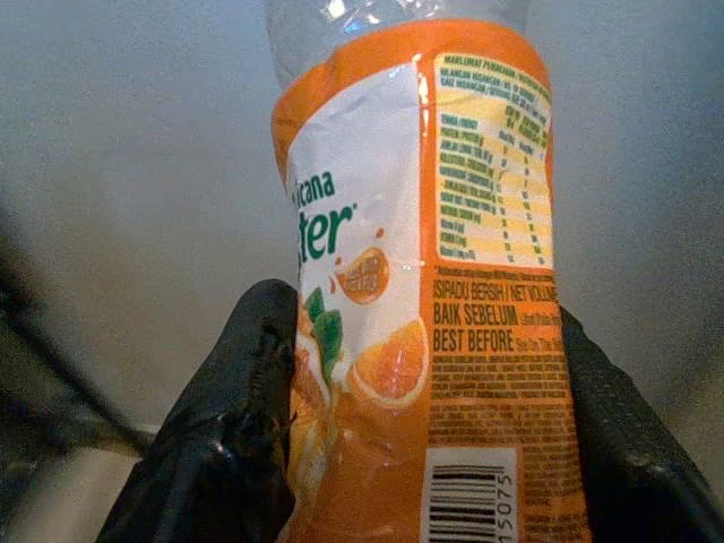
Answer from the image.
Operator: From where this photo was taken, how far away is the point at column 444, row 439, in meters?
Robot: 0.061 meters
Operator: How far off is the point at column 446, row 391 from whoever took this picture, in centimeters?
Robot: 6.1 centimeters
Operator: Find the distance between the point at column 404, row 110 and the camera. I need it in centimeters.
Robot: 6.8 centimeters
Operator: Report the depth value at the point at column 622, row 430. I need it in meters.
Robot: 0.062 meters
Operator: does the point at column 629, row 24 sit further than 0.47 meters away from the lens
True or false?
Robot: False
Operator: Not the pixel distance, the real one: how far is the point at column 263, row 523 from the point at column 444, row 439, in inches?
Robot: 1.0 inches
